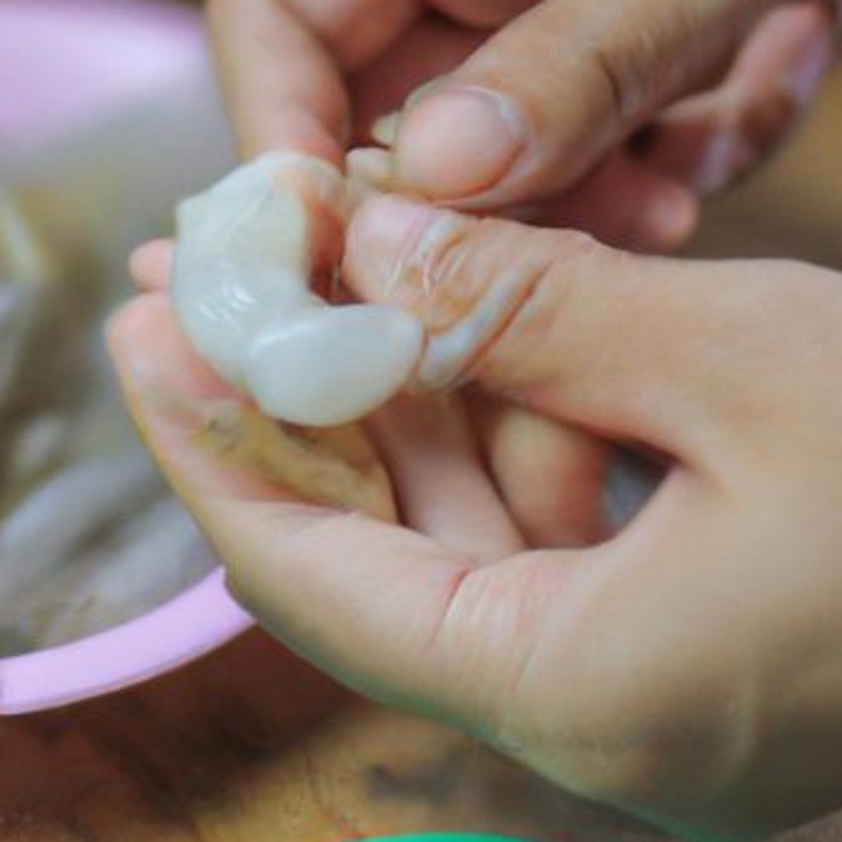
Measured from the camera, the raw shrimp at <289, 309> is 34.1cm away.
